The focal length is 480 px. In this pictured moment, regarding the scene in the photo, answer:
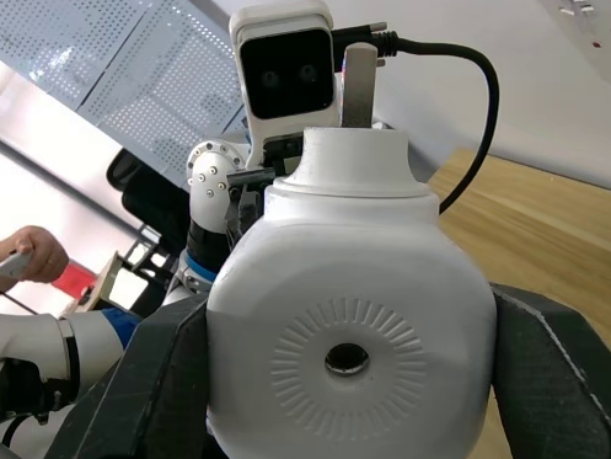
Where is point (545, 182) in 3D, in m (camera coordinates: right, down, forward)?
(0.275, -0.053, 0.552)

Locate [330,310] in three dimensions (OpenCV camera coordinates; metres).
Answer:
(0.005, 0.015, 0.087)

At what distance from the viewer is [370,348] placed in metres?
0.089

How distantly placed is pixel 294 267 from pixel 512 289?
4.5 cm

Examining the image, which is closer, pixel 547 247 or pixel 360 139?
pixel 360 139

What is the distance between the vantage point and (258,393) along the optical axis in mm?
92

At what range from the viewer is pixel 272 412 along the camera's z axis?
0.305 feet

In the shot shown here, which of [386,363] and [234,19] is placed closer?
[386,363]

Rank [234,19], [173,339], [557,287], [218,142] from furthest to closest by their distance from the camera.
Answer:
1. [557,287]
2. [218,142]
3. [234,19]
4. [173,339]

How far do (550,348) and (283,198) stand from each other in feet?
0.179

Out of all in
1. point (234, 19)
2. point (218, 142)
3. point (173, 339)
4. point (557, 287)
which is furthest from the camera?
point (557, 287)

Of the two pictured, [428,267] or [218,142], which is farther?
[218,142]

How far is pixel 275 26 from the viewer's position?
21.3 centimetres

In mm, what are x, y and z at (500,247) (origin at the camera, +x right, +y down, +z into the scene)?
(223, 22, 546)

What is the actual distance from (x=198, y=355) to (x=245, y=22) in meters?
0.172

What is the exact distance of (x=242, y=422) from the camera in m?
0.094

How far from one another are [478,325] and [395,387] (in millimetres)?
19

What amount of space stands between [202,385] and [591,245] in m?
0.459

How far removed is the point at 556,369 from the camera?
0.069m

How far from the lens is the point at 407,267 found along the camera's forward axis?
0.280ft

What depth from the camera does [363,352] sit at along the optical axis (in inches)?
3.65

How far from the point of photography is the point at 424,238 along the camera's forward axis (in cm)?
8.9
